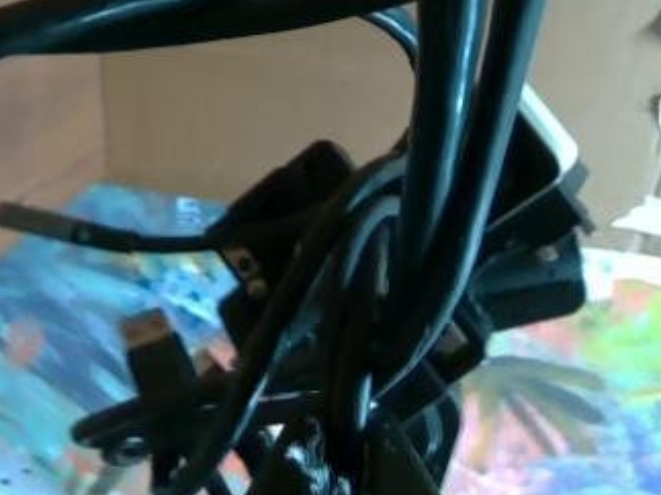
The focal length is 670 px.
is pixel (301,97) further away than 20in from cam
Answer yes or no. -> Yes.
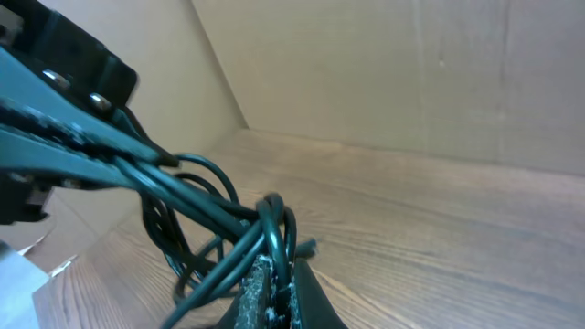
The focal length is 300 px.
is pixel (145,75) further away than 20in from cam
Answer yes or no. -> Yes.
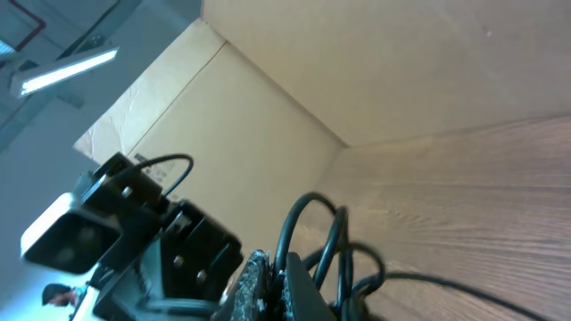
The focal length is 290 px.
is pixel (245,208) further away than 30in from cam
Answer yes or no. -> Yes.
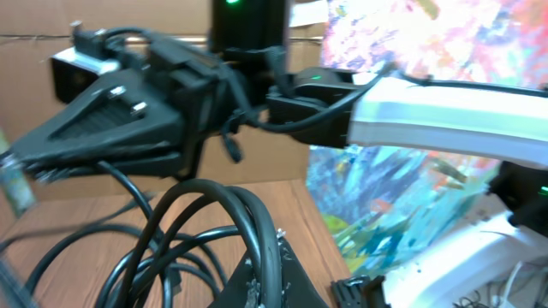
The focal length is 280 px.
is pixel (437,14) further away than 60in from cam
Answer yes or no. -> No.
